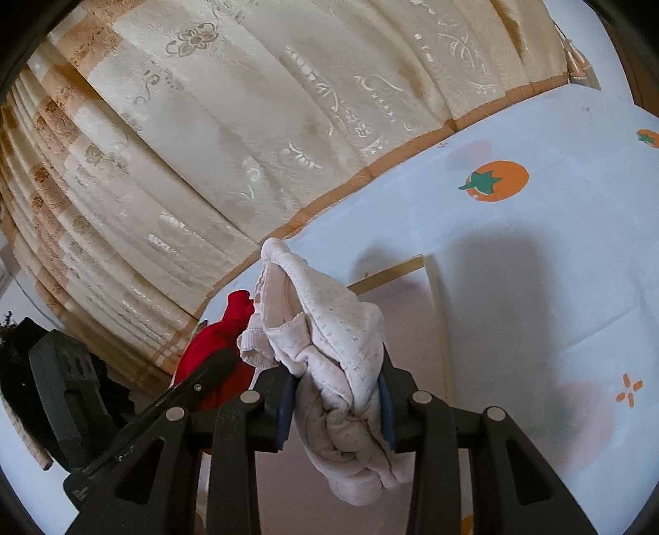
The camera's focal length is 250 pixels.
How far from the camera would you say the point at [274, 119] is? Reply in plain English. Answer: About 382 mm from the camera.
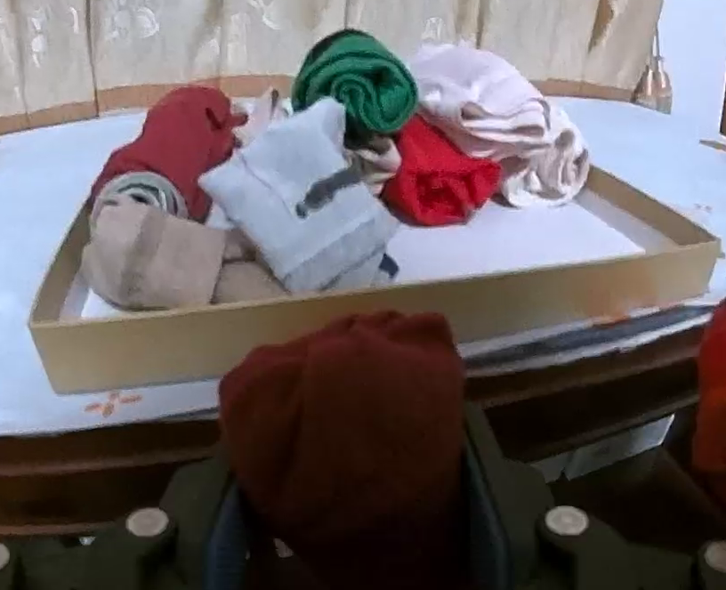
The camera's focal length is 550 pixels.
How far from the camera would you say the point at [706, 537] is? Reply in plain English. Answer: About 278 mm from the camera.
